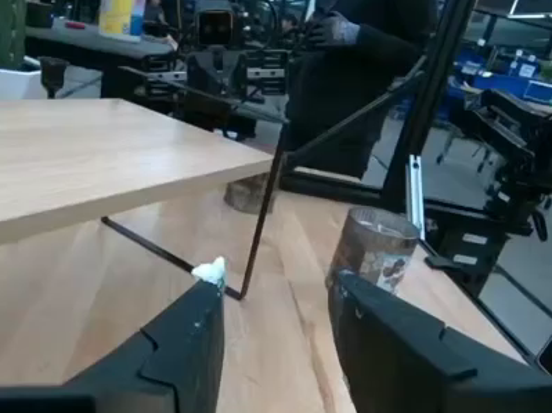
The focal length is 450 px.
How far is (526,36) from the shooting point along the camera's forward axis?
3689 mm

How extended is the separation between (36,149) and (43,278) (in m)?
0.173

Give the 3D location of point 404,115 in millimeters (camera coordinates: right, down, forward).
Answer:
(235, -169, 856)

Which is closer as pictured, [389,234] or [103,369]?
[103,369]

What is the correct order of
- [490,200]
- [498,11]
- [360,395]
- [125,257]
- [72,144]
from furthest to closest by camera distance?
[498,11]
[490,200]
[125,257]
[72,144]
[360,395]

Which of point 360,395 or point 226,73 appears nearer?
point 360,395

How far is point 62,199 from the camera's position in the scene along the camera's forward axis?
0.209 metres

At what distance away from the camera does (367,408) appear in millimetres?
85

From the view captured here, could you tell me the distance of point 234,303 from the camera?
43.0 cm

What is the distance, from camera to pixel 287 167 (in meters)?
0.785

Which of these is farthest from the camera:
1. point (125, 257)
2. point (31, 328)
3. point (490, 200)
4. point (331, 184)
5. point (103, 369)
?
point (490, 200)

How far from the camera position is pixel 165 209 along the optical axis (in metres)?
0.592

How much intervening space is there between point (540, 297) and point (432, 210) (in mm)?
2338

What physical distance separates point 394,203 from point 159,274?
1.673 ft

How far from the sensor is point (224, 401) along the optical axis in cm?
31.2

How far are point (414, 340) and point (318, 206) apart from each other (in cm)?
68.6

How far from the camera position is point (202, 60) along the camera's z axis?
527mm

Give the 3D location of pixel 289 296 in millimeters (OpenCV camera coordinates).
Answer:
(13, 93, 468)

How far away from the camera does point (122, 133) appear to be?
13.51 inches

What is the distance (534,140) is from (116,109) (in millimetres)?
728

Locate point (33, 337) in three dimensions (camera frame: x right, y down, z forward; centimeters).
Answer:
(-18.3, 9.9, 31.9)

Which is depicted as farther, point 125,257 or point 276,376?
point 125,257

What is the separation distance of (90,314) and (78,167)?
0.162m
